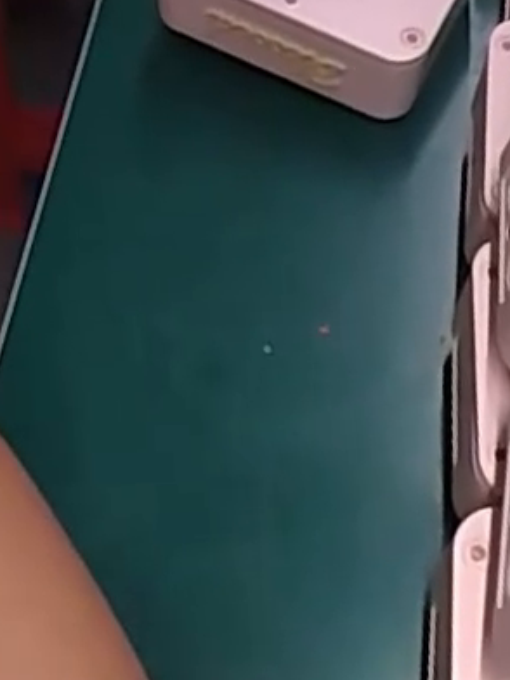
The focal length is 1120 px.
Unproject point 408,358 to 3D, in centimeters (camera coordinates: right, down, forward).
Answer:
(6.0, 0.7, 43.3)

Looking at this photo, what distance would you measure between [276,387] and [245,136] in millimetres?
131

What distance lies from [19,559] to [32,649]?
28 millimetres

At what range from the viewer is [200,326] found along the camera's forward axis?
1.529 ft

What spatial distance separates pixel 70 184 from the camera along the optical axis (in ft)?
1.738

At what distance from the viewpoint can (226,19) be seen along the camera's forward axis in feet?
1.563

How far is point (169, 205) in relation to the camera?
52.2cm

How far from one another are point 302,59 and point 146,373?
14.9 cm

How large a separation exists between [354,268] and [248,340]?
53 mm

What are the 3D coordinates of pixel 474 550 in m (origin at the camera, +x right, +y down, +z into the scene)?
(0.067, 0.064, 0.341)

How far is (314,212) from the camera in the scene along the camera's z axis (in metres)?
0.487

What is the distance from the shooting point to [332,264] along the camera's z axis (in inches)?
18.41

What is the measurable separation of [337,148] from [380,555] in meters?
0.188

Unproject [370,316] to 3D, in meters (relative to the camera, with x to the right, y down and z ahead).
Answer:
(0.047, -0.009, 0.447)

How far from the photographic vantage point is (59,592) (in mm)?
335

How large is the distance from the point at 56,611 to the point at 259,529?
0.119 metres

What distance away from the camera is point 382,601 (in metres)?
0.401

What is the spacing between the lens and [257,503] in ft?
1.422
